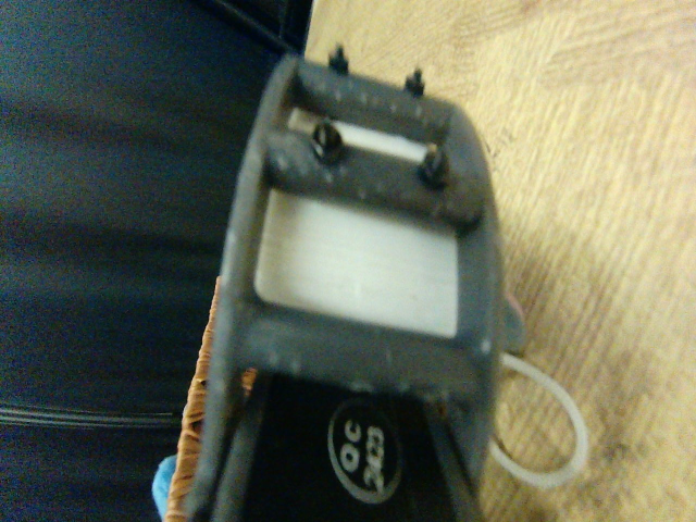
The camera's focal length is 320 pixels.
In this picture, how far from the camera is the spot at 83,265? About 506 millimeters.
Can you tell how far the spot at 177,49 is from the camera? About 496 millimeters.
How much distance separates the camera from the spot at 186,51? About 500 millimeters.
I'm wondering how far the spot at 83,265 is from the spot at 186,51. About 374 millimeters.
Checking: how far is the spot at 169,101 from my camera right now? About 504 millimeters.
